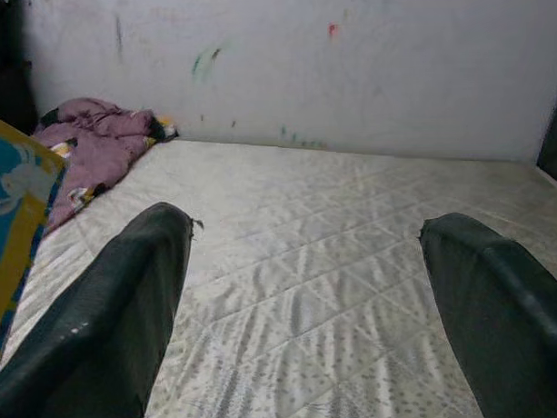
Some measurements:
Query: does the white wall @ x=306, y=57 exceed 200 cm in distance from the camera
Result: No.
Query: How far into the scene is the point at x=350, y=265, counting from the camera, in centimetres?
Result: ~72.3 cm.
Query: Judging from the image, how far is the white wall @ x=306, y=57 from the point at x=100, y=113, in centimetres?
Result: ~76.0 cm.
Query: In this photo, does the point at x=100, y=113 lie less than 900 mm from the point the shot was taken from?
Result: No.
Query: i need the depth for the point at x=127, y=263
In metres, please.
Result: ~0.068 m.
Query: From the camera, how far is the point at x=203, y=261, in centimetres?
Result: ~72.5 cm.
